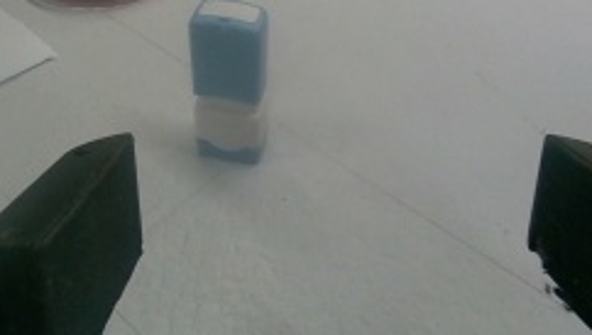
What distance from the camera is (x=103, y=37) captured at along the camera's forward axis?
0.805 feet

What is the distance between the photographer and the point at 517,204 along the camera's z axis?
19.6cm

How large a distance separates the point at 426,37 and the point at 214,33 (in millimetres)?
135

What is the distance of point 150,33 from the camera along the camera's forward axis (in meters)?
0.250

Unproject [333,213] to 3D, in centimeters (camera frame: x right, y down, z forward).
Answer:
(1.3, 1.6, 18.8)

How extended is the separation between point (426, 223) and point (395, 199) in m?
0.014

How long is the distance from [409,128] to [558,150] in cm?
13.0

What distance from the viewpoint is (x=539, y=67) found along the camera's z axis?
249 millimetres

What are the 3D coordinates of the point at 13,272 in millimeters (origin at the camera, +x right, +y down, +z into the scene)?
(-34, 13, 64)

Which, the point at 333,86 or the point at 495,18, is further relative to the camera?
the point at 495,18

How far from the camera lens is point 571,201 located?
0.086m

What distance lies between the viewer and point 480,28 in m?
0.267

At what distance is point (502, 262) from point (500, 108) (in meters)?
0.077

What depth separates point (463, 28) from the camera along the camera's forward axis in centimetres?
26.6

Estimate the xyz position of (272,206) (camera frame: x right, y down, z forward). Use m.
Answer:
(-0.008, 0.014, 0.189)

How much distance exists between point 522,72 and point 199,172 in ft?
0.511

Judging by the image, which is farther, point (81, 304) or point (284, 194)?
point (284, 194)

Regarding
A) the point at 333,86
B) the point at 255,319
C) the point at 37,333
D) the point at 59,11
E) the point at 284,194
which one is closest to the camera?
the point at 37,333

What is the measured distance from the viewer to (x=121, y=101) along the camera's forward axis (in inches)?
8.60

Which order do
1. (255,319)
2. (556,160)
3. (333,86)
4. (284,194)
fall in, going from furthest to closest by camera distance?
(333,86)
(284,194)
(255,319)
(556,160)

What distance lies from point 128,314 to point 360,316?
7.0 centimetres

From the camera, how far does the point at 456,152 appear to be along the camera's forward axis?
8.26 inches

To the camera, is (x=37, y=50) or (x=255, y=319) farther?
(x=37, y=50)
